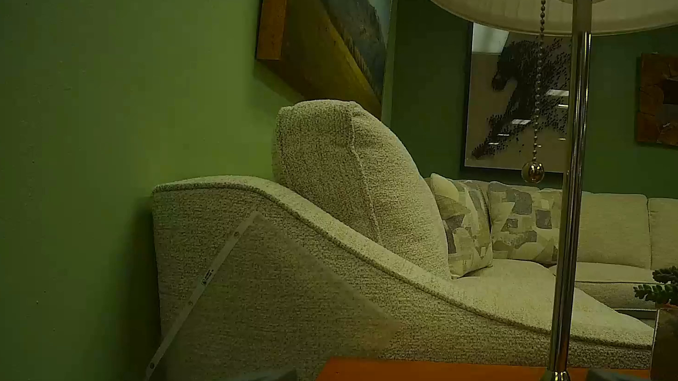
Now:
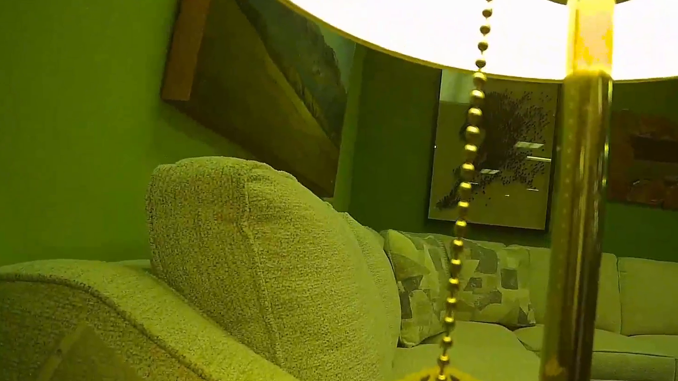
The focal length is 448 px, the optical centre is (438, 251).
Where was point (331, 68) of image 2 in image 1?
[374, 25]
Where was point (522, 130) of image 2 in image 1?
[553, 77]
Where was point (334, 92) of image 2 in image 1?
[377, 48]
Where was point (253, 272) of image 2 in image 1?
[360, 182]
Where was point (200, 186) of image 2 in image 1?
[319, 120]
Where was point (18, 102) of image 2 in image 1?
[170, 61]
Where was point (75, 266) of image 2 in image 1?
[238, 177]
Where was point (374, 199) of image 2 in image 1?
[413, 149]
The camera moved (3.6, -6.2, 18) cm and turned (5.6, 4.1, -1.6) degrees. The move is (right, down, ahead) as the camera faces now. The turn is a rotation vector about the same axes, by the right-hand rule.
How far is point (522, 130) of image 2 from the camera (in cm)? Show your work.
Same point in image 1: (553, 77)
Lens distortion: small
Corrected for the turn = (553, 77) rotated by (-5.6, -4.1, 1.6) degrees = (520, 131)
Shift in x = 520 - 522 = -2 px, too small to triangulate
Estimated depth ≈ 277.9 cm
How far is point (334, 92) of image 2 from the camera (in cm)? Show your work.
Same point in image 1: (377, 48)
Lens distortion: small
Corrected for the turn = (377, 48) rotated by (-5.6, -4.1, 1.6) degrees = (352, 95)
Shift in x = 352 - 334 = 18 px
Pixels from centre = 352 - 438 = -86 px
Depth = (focal length * move right - pixels from centre * move ahead) / shift = (448 * 3.6 - (-86) * 18) / 18 = (1612.8 - (-1548)) / 18 = 3160.8 / 18 = 175.6 cm
